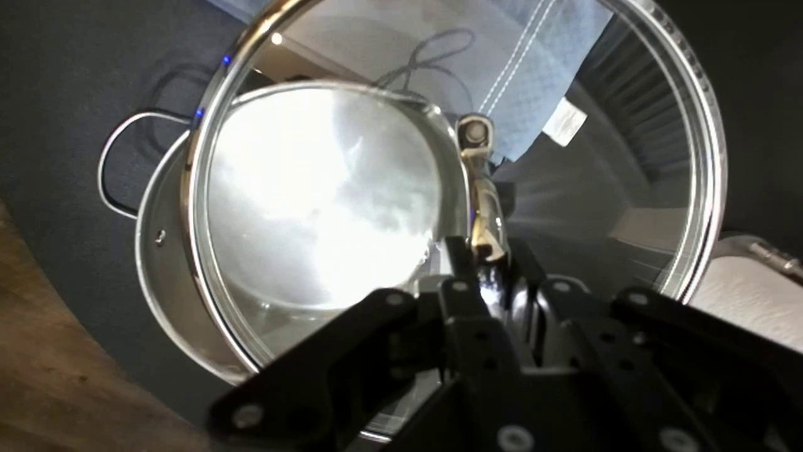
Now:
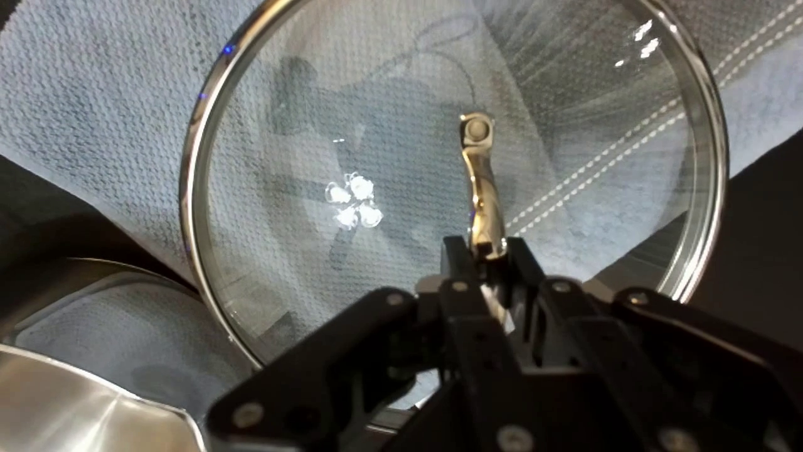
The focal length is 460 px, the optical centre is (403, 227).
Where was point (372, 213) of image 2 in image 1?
out of view
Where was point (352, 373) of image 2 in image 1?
on the gripper
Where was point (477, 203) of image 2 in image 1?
moved
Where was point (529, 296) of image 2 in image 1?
on the gripper
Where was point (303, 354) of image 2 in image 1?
on the gripper
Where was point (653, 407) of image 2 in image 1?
on the gripper
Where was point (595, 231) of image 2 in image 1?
out of view
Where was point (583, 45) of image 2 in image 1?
out of view
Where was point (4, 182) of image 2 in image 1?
[194, 46]
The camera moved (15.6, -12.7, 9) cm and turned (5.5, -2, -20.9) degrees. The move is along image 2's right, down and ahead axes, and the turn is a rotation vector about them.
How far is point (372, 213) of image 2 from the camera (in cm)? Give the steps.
Match in image 1: out of view, so can't triangulate
Depth by eye ≈ 29.5 cm
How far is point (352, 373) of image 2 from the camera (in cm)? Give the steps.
Match in image 1: it moves with the camera, so can't triangulate
Depth by eye ≈ 10.0 cm
